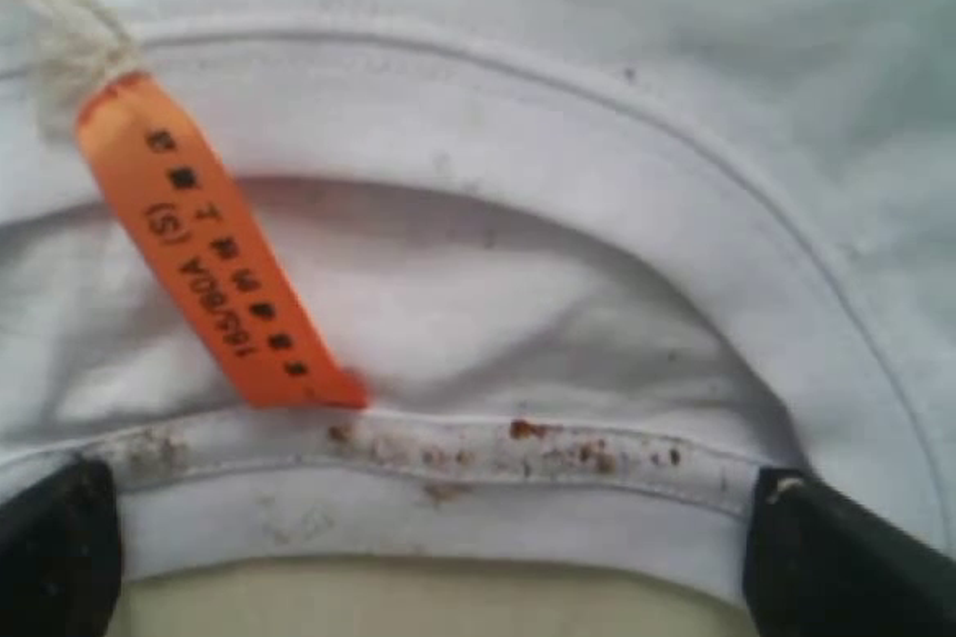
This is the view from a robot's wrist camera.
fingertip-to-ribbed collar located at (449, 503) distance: 0.4 cm
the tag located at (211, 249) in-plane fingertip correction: Left: 2.8 cm and up: 4.4 cm
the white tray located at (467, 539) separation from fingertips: White tray not found
